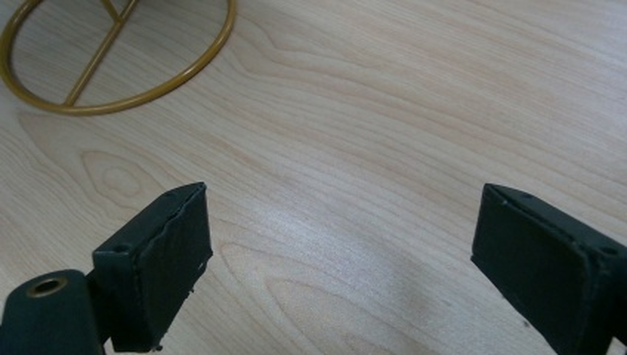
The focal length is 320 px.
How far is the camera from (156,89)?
19.8 centimetres

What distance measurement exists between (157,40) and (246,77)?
7.7 centimetres

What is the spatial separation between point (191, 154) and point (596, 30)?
264mm

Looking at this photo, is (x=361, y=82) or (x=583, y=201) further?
(x=361, y=82)

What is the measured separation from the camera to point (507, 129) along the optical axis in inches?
6.91

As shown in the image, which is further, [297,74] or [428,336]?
[297,74]

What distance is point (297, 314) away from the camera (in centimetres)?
14.0

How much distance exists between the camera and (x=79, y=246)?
0.160 meters

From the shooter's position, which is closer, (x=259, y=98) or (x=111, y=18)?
(x=259, y=98)

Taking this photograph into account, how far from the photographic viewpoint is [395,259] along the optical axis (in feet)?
0.486

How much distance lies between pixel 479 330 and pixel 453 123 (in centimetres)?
10.5

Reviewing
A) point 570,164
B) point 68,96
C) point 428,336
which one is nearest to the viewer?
point 428,336

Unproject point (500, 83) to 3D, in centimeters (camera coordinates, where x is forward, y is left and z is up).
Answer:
(19.0, -11.2, 5.6)

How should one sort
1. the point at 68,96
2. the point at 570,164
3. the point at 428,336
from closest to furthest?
the point at 428,336 → the point at 570,164 → the point at 68,96

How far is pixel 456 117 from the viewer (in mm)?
181

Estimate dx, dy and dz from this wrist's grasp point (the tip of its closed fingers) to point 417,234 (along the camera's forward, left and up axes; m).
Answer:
(0.041, -0.041, -0.021)

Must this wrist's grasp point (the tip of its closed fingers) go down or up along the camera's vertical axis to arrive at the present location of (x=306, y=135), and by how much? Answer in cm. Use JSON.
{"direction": "up", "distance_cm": 3.0}

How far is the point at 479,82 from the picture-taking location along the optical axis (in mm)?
191

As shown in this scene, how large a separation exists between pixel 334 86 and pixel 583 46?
0.516 ft

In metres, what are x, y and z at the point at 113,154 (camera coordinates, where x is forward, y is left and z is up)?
(0.183, 0.114, 0.013)

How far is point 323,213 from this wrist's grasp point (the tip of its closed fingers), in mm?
50

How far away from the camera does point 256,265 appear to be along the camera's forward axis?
151 mm

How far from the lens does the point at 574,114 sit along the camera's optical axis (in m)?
0.178

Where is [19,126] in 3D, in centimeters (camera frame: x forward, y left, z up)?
(19.7, 18.0, 3.1)

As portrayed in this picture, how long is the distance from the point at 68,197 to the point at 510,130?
0.243 m

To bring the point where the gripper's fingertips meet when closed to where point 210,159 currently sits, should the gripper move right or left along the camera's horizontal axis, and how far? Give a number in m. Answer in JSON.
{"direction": "left", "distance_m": 0.065}

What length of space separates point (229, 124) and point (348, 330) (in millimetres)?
126
